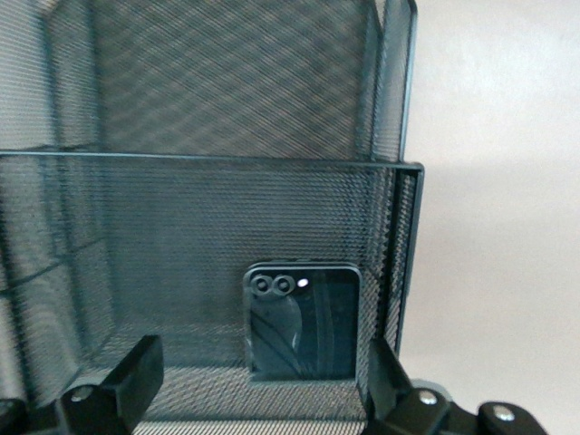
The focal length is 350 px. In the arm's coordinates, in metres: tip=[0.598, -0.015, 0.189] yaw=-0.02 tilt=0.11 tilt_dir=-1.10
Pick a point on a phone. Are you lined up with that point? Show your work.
Phone: at (301, 303)
Going straight down, the gripper lands at: (269, 299)
Gap right in the picture ≈ 0.020 m
Gap up in the picture ≈ -0.003 m
Picture right, in the arm's axes = (cos(yaw), sin(yaw)) = (cos(-0.02), sin(-0.02)) = (1.000, -0.020)
Picture up, in the arm's axes = (-sin(yaw), cos(yaw)) = (0.020, 1.000)
Move = gap right × picture right + gap up × picture up = 0.020 × (1.000, -0.020) + (-0.003) × (0.020, 1.000) = (0.020, -0.003) m
New position = tip + move = (0.598, -0.015) + (0.020, -0.003) = (0.618, -0.018) m
Length of the move = √(0.020² + (-0.003)²) = 0.02022 m
Lined up (within 0.02 m)? 0.02022 ≥ 0.02, so no
